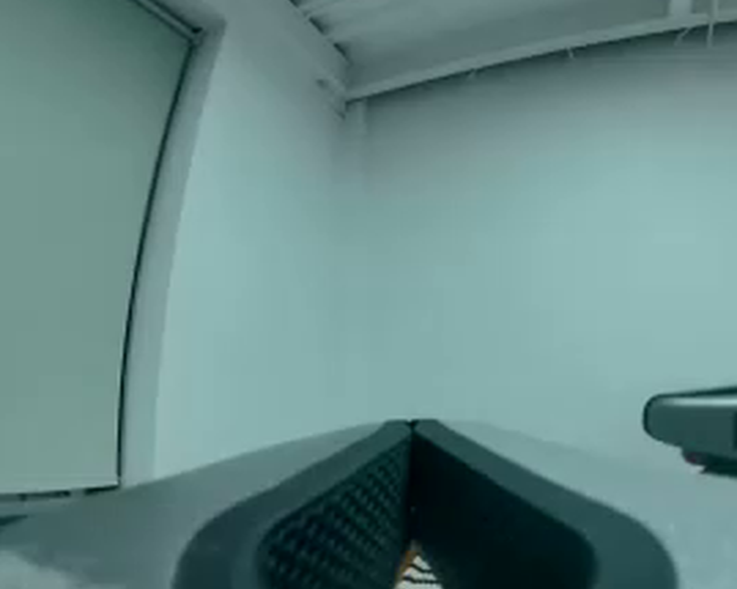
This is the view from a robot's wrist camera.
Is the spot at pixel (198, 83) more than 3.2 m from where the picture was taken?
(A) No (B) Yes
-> A
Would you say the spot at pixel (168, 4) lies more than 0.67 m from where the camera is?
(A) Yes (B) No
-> A
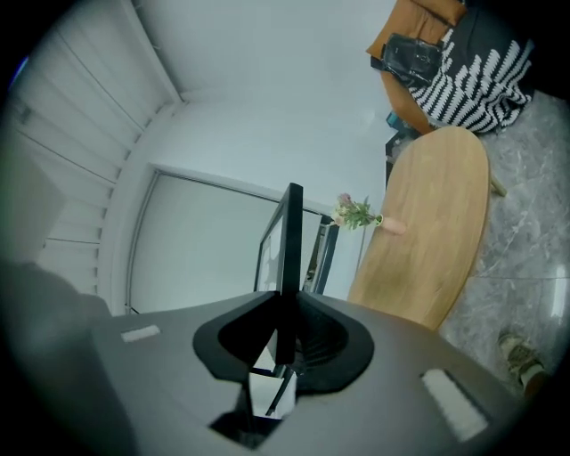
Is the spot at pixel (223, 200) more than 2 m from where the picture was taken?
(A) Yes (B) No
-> B
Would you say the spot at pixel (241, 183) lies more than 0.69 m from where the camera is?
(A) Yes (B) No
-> A
